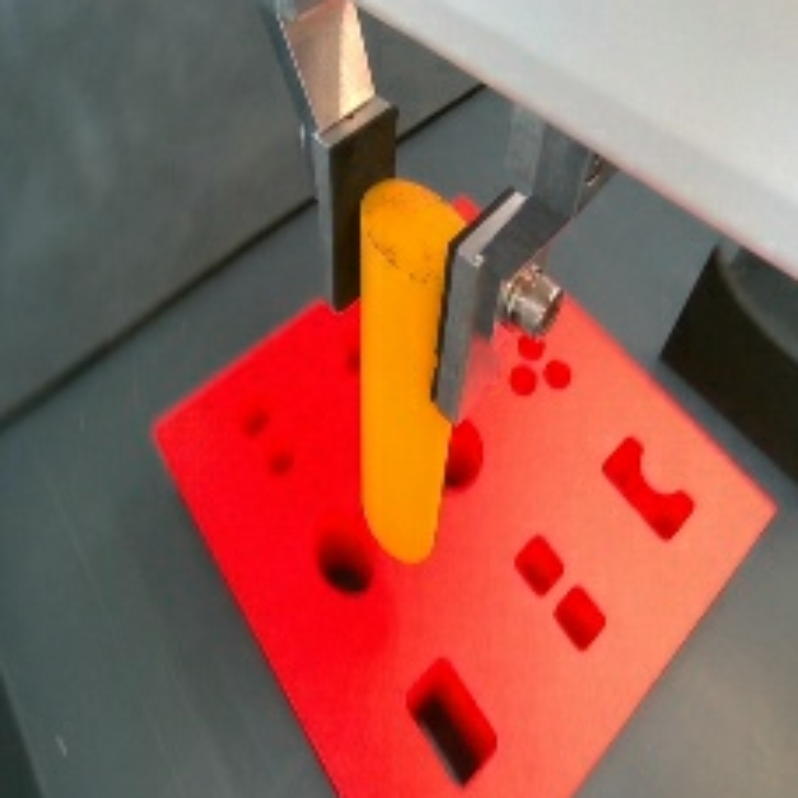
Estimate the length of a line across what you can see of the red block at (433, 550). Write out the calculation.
Physical span: about 22.7 cm
Edges: (287, 697), (627, 358)
Apparent span = sqrt((627 - 287)^2 + (697 - 358)^2) = 480 px
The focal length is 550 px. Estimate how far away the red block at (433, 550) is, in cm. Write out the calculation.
Depth = focal length * physical span / apparent span = 550 * 22.7 / 480 = 26.0 cm
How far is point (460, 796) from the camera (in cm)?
21.9
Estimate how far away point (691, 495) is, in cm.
27.4
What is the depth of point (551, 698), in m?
0.23
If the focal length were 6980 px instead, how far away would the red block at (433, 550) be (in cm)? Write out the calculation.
Depth = focal length * physical span / apparent span = 6980 * 22.7 / 480 = 330.1 cm
